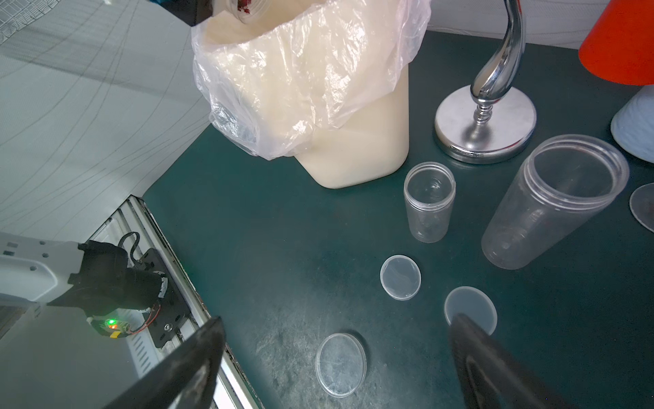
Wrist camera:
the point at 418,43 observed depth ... 8 inches
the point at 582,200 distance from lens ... 6 inches
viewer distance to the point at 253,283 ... 16 inches
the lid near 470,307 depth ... 11 inches
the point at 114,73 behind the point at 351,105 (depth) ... 11 inches
